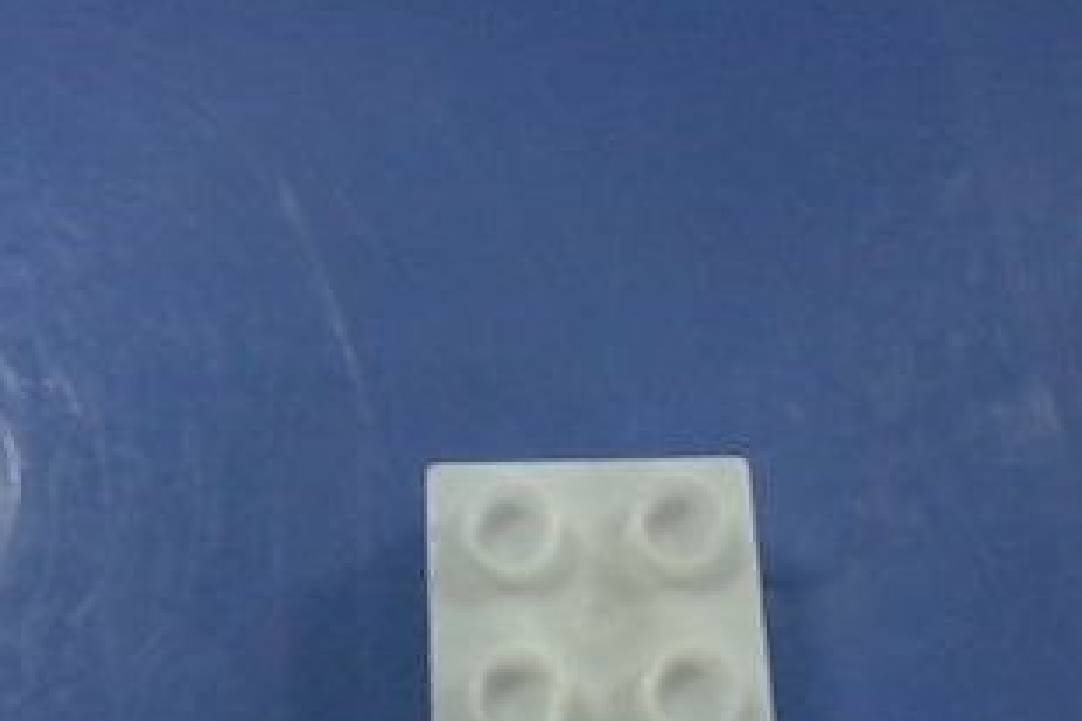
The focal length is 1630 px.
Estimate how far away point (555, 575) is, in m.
0.156
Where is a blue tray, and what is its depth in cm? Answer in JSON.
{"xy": [85, 82], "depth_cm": 19.9}
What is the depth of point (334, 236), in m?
0.192
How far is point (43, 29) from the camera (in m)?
0.201
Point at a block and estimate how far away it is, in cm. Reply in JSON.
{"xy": [593, 586], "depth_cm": 15.6}
